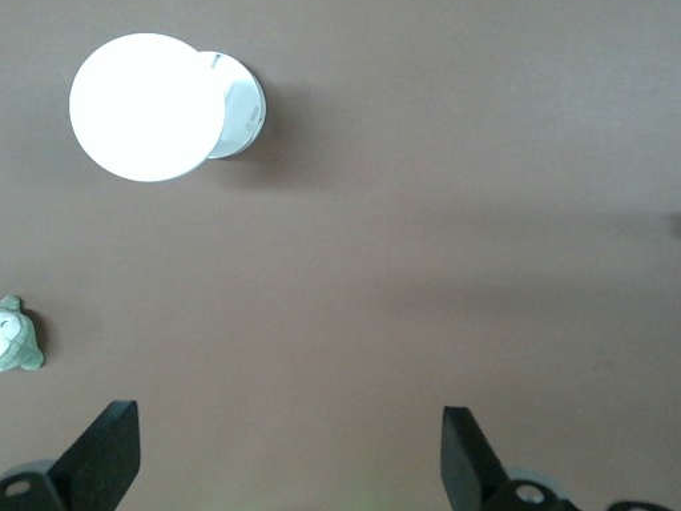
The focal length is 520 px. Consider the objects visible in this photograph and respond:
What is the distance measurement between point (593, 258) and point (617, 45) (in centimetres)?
25.0

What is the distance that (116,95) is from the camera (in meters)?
0.382

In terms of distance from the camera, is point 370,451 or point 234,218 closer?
point 234,218

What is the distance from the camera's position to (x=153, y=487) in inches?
28.12

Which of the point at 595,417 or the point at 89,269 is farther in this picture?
the point at 595,417

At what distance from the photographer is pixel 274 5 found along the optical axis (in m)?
0.578

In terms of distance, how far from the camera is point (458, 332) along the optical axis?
66.3 centimetres

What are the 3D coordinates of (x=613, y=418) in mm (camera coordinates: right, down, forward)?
(358, 213, 689)

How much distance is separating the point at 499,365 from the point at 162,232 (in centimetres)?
46.0

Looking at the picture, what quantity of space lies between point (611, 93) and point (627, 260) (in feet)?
0.662

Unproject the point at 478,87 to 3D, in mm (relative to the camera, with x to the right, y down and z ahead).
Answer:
(160, -196, 599)

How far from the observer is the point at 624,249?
0.641 meters

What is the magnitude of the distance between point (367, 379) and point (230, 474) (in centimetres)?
23.4

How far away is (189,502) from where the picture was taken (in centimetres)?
71.9

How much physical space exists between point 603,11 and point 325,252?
0.421 metres

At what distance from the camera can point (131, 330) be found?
664mm

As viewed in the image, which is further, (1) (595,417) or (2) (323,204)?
(1) (595,417)

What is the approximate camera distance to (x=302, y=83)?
1.960 ft

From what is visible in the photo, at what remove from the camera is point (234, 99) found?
56.7 centimetres

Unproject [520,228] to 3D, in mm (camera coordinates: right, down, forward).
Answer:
(219, -34, 634)

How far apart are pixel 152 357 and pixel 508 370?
464 millimetres
